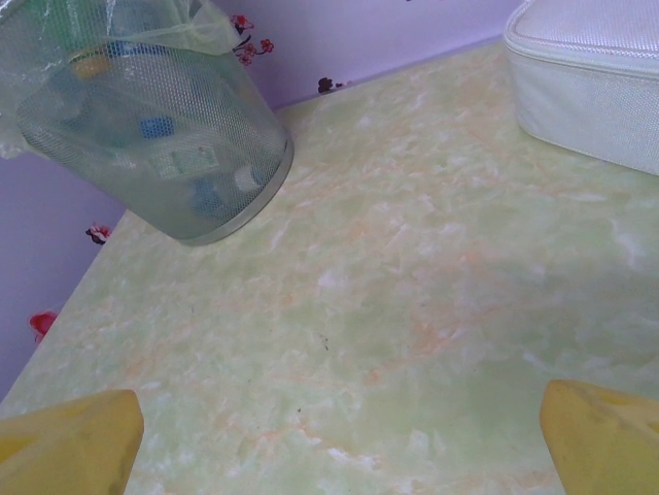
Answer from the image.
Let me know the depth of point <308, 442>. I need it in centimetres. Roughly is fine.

29 centimetres.

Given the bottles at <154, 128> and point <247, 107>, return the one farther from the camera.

The farther one is point <247, 107>.

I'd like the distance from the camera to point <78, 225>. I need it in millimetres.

About 704 millimetres.

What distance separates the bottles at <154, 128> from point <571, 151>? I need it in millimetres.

That's roughly 369 millimetres.

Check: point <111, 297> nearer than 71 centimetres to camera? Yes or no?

Yes

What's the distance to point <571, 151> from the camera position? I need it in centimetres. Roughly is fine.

Roughly 32 centimetres.

